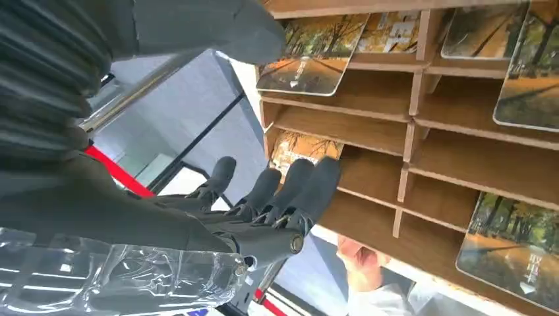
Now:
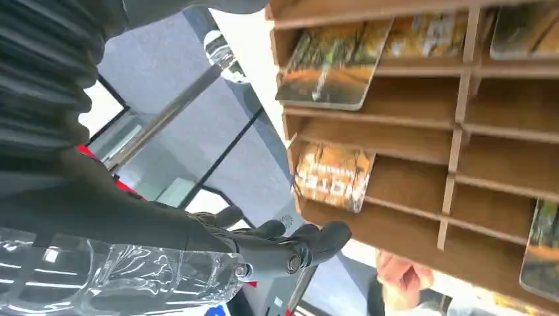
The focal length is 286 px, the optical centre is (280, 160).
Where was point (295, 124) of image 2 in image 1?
moved
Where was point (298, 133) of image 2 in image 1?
moved
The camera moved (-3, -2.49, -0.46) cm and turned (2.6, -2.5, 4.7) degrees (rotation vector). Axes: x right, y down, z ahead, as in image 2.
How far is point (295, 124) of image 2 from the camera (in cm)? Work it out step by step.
Same point in image 1: it moved, so can't triangulate
Estimated depth ≈ 19.2 cm
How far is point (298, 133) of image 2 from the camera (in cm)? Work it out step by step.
Same point in image 1: it moved, so can't triangulate
Estimated depth ≈ 19.4 cm
